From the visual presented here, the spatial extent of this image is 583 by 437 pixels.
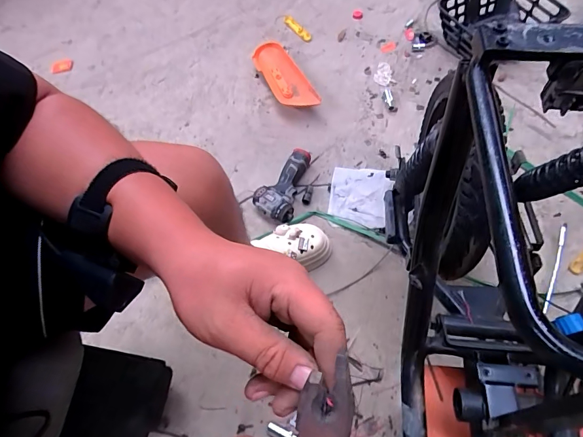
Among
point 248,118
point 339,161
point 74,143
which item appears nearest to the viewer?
point 74,143

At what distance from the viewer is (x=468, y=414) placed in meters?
0.46

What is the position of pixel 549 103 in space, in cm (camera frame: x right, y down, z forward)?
(24.0, -10.7, 33.6)

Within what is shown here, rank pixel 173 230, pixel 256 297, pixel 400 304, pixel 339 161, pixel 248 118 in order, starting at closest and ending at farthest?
pixel 256 297 < pixel 173 230 < pixel 400 304 < pixel 339 161 < pixel 248 118

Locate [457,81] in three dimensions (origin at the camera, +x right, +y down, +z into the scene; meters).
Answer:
(0.152, -0.125, 0.334)

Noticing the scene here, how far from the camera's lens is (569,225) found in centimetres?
91.7

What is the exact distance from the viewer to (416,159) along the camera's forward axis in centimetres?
49.5

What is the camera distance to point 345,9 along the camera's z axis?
1404mm

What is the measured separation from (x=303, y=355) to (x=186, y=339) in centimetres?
74.0

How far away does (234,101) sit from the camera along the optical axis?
123.1cm

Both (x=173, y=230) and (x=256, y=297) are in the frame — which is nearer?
(x=256, y=297)

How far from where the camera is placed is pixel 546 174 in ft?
1.76

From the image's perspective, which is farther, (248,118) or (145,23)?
(145,23)

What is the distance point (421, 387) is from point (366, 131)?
0.78 m

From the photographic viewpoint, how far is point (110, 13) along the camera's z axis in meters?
1.48

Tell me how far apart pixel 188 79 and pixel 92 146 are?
1051mm

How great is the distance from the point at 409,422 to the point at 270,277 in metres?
0.40

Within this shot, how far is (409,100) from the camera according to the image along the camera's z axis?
1.16 meters

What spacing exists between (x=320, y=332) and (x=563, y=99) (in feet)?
1.04

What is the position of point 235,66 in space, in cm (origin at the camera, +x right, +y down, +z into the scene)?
(-18.9, -52.0, 127.6)

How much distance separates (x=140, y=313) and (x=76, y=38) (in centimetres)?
117.2

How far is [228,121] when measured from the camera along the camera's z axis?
3.902 feet

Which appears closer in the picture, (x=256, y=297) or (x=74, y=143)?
(x=256, y=297)
